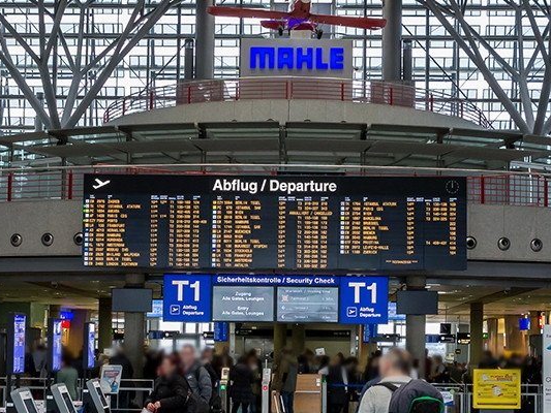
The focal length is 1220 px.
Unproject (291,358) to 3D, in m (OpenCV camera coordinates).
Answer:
(0.31, 3.02, 24.20)

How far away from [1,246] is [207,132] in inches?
317

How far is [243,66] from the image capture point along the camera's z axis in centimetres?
3523

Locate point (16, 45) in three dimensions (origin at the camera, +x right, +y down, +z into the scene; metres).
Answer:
(-13.76, -8.53, 65.00)

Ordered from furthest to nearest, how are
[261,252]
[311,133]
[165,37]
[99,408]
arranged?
[165,37] → [311,133] → [261,252] → [99,408]

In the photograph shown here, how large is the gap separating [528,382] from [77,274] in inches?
387

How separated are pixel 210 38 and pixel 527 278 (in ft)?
63.2

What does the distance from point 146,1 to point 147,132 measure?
3308 centimetres

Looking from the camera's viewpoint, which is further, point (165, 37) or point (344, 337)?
point (165, 37)

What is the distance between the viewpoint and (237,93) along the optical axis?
34.4 m

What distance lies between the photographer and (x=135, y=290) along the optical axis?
80.2 ft

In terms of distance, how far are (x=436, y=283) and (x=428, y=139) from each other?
26.4ft

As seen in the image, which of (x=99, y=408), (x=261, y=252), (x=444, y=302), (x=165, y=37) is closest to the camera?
(x=99, y=408)

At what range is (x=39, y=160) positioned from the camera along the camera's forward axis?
112 ft

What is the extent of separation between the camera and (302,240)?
2293cm

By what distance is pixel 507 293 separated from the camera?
1225 inches

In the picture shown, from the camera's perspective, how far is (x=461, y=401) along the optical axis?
72.0ft

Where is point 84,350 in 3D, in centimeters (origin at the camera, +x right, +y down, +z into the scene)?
(-303, 229, 1943)

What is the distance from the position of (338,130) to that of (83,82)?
37.6 m

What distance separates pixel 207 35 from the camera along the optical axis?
4124 cm

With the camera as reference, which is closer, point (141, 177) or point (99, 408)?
point (99, 408)

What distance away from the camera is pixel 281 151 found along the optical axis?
30187 mm

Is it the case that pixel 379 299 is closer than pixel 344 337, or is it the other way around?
pixel 379 299
